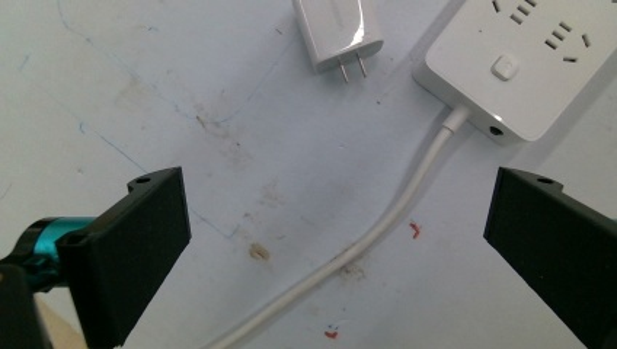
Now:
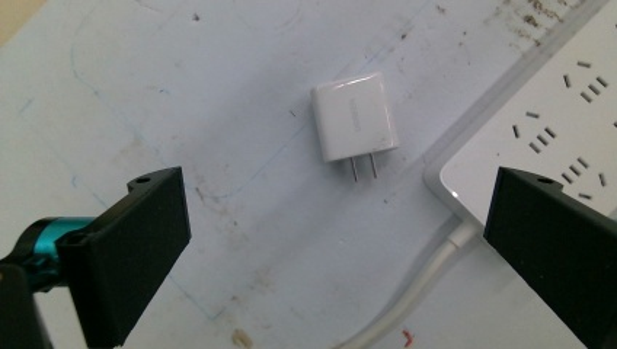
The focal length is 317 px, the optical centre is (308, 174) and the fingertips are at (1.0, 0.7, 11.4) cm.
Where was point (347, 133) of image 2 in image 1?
[331, 33]
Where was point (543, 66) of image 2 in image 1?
out of view
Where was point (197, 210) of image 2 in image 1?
[200, 137]
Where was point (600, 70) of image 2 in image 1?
out of view
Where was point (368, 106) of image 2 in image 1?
[348, 3]
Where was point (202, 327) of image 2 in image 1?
[221, 246]
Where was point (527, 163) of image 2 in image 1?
[511, 36]
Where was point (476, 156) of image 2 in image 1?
[459, 36]
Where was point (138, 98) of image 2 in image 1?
[129, 38]
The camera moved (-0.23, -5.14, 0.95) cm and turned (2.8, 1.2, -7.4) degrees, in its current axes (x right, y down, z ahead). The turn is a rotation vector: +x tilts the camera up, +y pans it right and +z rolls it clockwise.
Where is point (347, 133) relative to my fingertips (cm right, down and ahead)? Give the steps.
Same point in image 1: (331, 33)
Lens distortion: small
Corrected for the turn = (331, 33) rotated by (-2.8, -1.2, 7.4) degrees = (341, 55)
Disparity in y = 55 - 133 = -78 px
Pixels from centre = 55 - 174 = -119 px
Depth = (focal length × move down - pixels from centre × move ahead) / disparity = (317 × (-5.14) - (-119) × 0.95) / (-78) = (-1629.38 - (-113.05)) / (-78) = -1516.33 / (-78) = 19.4 cm
Right of the camera = (x - centre x) × depth / focal length = (347 - 308) × 19.4 / 317 = 2.4 cm
Down from the camera = (y - centre y) × depth / focal length = (133 - 174) × 19.4 / 317 = -2.5 cm
Offset = (right, down, depth) - fingertips = (2.4, -2.5, 19.4) - (1.0, 0.7, 11.4) = (1.4, -3.2, 8.0) cm
If I closed now, would that point be between the fingertips? no
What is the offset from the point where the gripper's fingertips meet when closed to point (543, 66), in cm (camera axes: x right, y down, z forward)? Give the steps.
Same point in image 1: out of view, so can't triangulate
Depth by eye ≈ 18.7 cm
Right of the camera ≈ 14.0 cm
Down from the camera ≈ -6.5 cm
Offset = (right, down, depth) - fingertips = (14.0, -6.5, 18.7) - (1.0, 0.7, 11.4) = (13.0, -7.2, 7.3) cm
If I closed now, would that point be between the fingertips? no
